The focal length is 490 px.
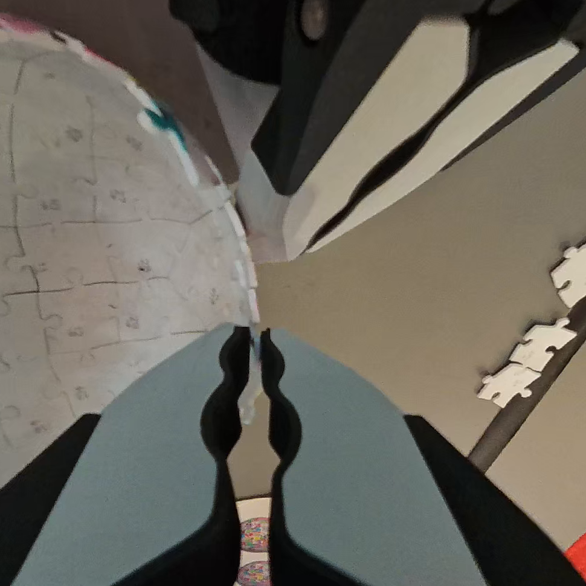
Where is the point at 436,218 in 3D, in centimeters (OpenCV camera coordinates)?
(6.0, -2.9, 22.0)

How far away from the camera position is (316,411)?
0.093 m

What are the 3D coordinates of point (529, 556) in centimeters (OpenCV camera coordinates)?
(3.3, 3.8, 6.6)

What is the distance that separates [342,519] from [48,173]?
10.0 cm

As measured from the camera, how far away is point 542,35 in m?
0.109

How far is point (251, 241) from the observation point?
139 mm

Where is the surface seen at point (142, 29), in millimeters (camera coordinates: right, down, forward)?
(-47, -78, 160)

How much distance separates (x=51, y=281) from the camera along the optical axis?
14.6 centimetres

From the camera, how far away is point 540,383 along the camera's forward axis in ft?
0.976

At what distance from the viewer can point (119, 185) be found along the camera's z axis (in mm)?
124

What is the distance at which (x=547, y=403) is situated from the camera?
0.310 metres

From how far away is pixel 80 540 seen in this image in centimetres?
6.3

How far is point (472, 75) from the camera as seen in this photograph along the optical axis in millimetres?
109
